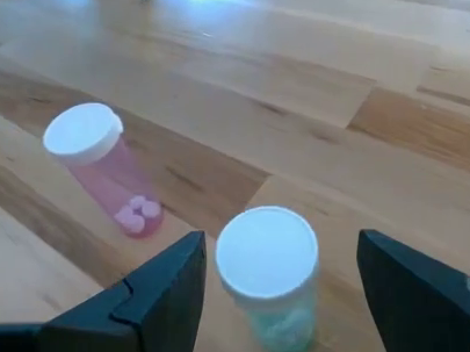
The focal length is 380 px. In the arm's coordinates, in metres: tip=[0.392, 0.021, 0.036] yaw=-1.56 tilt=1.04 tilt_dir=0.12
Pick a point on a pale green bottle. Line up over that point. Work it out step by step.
Pale green bottle: at (274, 284)
Going straight down, the gripper lands at: (288, 245)
Error right in the image ~ -0.003 m
Error up in the image ~ -0.017 m
Image right, in the arm's axes = (cos(yaw), sin(yaw)) = (cos(-1.56), sin(-1.56)) = (0.011, -1.000)
Image up, in the arm's axes = (-sin(yaw), cos(yaw)) = (1.000, 0.011)
Move = error right * image right + error up * image up = -0.003 * (0.011, -1.000) + (-0.017) * (1.000, 0.011) = (-0.017, 0.003) m
Target = tip + move = (0.392, 0.021) + (-0.017, 0.003) = (0.375, 0.024) m
Length of the move = sqrt((-0.017)**2 + 0.003**2) = 0.017 m
Lined up before moving (within 0.02 m)? 0.017 < 0.02, so yes
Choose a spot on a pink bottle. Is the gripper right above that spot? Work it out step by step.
Pink bottle: at (107, 172)
Going straight down, the gripper lands at: (288, 245)
Error right in the image ~ -0.066 m
Error up in the image ~ 0.037 m
Image right, in the arm's axes = (cos(yaw), sin(yaw)) = (cos(-1.56), sin(-1.56)) = (0.011, -1.000)
Image up, in the arm's axes = (-sin(yaw), cos(yaw)) = (1.000, 0.011)
Move = error right * image right + error up * image up = -0.066 * (0.011, -1.000) + 0.037 * (1.000, 0.011) = (0.036, 0.066) m
Target = tip + move = (0.392, 0.021) + (0.036, 0.066) = (0.428, 0.087) m
Length of the move = sqrt(0.036**2 + 0.066**2) = 0.075 m
Lined up (within 0.02 m)? 0.075 >= 0.02, so no
